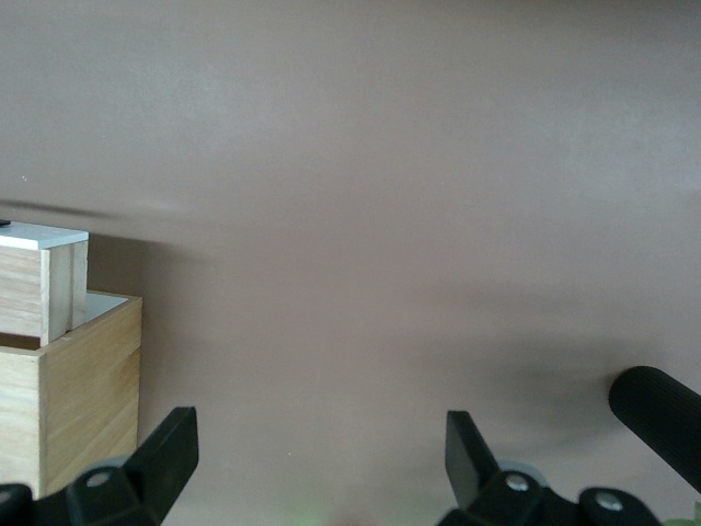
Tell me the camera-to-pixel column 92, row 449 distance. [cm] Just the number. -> 52.3
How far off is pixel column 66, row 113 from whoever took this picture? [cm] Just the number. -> 53.9
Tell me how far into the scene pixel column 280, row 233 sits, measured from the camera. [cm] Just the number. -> 57.4
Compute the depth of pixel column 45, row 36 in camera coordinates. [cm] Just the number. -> 52.0
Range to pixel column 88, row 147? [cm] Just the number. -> 54.8
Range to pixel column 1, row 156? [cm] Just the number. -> 55.1
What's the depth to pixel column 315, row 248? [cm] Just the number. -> 57.9
